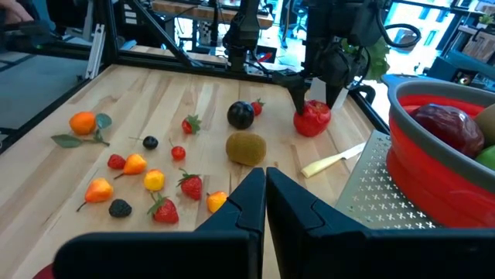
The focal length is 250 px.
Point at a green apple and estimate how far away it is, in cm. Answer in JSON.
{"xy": [487, 153], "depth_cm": 20.5}
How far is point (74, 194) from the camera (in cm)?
35.1
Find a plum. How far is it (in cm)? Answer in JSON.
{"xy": [445, 121], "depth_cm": 21.7}
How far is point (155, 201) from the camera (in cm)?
36.1
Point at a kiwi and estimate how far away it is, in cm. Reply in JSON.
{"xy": [246, 144], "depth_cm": 43.2}
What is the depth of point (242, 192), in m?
0.080
